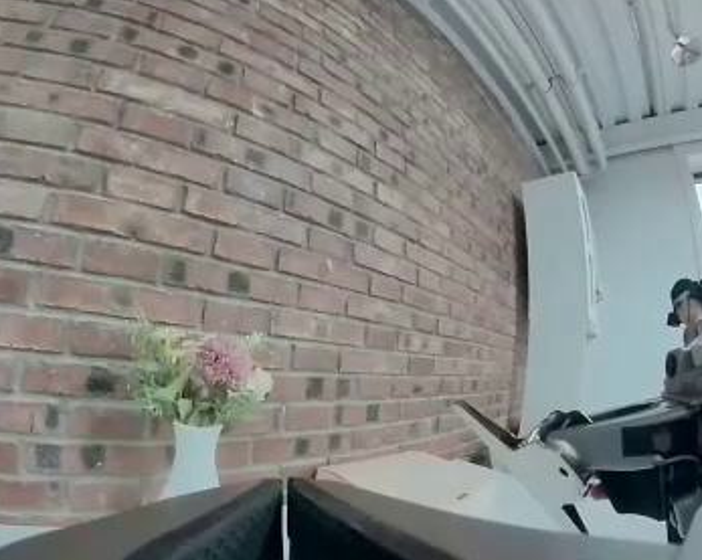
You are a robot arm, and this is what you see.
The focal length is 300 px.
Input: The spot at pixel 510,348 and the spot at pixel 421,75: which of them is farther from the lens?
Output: Probably the spot at pixel 510,348.
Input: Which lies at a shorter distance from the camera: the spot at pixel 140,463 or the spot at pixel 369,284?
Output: Going with the spot at pixel 140,463.
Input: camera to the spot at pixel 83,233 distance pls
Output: Estimated at 13.2 inches.
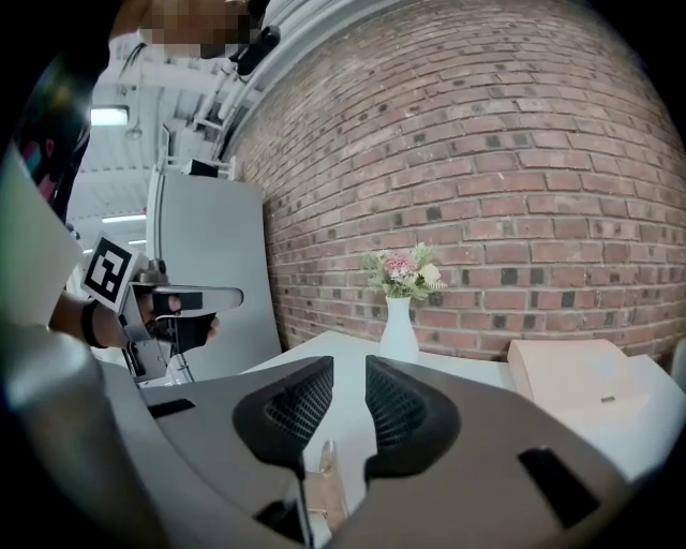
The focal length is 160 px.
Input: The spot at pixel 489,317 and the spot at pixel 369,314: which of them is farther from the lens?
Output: Probably the spot at pixel 369,314.
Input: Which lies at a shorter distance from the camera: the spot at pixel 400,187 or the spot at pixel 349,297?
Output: Going with the spot at pixel 400,187.
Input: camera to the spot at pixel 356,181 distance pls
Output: Estimated at 20.8 inches.
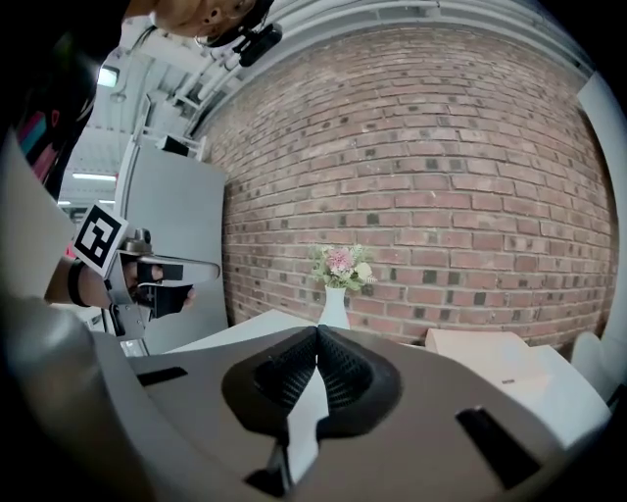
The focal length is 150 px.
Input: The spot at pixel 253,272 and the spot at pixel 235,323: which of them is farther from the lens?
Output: Probably the spot at pixel 235,323.
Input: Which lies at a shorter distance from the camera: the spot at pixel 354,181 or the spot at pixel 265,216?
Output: Going with the spot at pixel 354,181.
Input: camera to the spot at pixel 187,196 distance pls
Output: Estimated at 23.3 inches.
